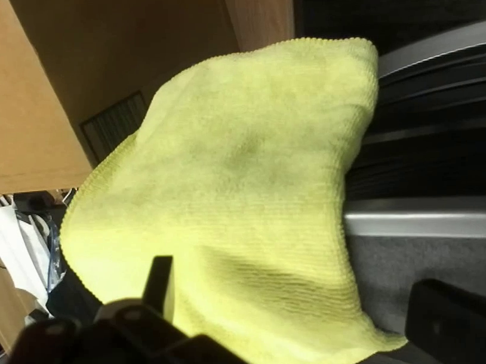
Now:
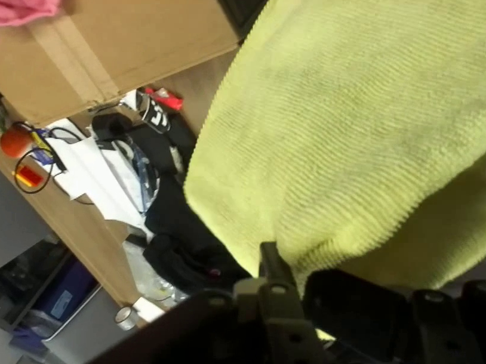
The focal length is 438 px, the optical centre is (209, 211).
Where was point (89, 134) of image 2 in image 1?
[10, 202]
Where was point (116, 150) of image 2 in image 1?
[31, 224]
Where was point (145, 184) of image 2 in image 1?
[56, 264]
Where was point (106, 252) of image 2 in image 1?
[14, 320]
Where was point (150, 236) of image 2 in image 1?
[51, 317]
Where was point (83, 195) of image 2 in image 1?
out of view
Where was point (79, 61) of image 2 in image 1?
out of view
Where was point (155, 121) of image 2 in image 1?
hidden
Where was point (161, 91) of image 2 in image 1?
hidden
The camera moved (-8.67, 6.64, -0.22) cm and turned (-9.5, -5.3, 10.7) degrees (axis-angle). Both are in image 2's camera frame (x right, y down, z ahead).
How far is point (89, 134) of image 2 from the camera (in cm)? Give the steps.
Same point in image 1: (10, 202)
Lens distortion: small
With the camera's turn undone = (10, 202) rotated by (9.5, 5.3, -10.7) degrees = (50, 163)
Disparity in x = 50 - 89 = -39 px
Pixels from centre = 50 - 209 = -159 px
Depth = (focal length * move right - pixels from centre * move ahead) / disparity = (438 * (-8.67) - (-159) * (-0.22)) / (-39) = (-3797.46 - 34.98) / (-39) = -3832.44 / (-39) = 98.3 cm
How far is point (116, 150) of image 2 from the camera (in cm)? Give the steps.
Same point in image 1: (31, 224)
Lens distortion: small
With the camera's turn undone = (31, 224) rotated by (9.5, 5.3, -10.7) degrees = (75, 180)
Disparity in x = 75 - 116 = -41 px
Pixels from centre = 75 - 209 = -134 px
Depth = (focal length * move right - pixels from centre * move ahead) / disparity = (438 * (-8.67) - (-134) * (-0.22)) / (-41) = (-3797.46 - 29.48) / (-41) = -3826.94 / (-41) = 93.3 cm
